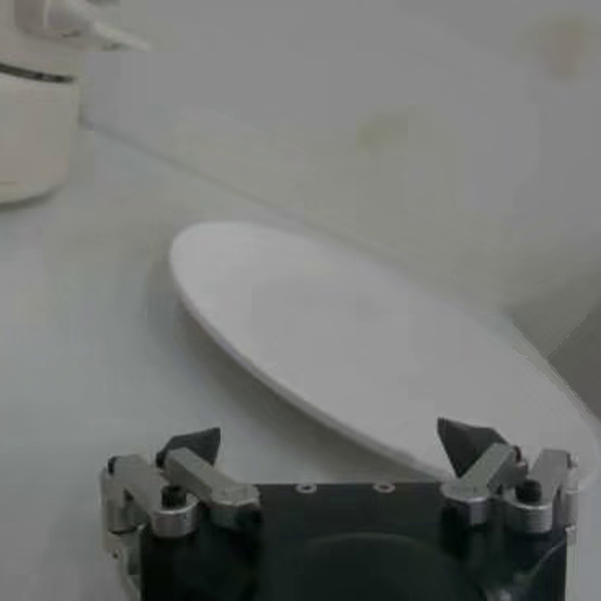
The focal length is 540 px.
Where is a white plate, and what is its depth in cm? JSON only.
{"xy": [386, 360], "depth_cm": 39.1}
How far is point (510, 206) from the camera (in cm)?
70.6
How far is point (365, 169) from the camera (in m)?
0.685
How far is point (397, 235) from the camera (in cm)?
71.5
